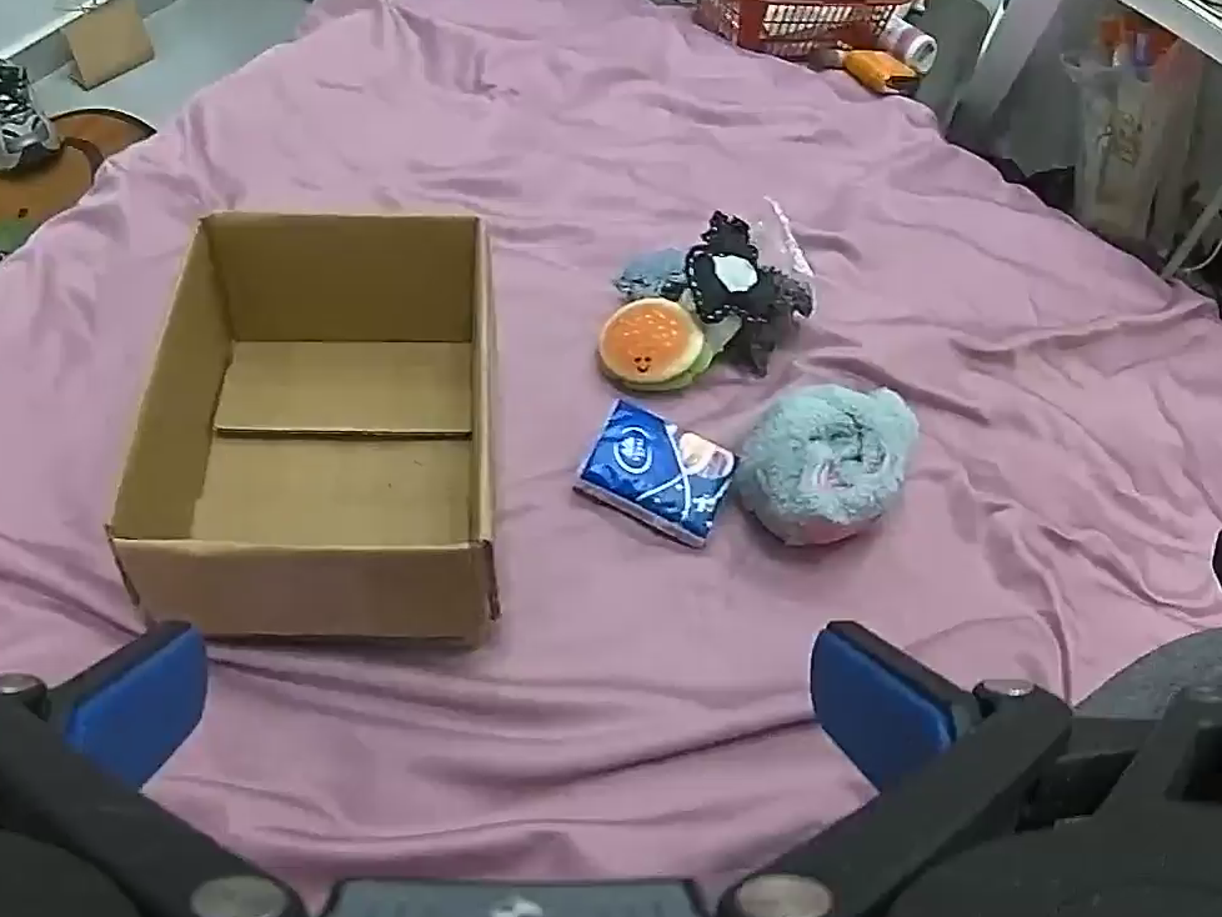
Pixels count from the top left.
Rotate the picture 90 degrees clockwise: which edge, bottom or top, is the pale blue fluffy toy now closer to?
Bottom.

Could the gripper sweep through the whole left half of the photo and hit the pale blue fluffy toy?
No.

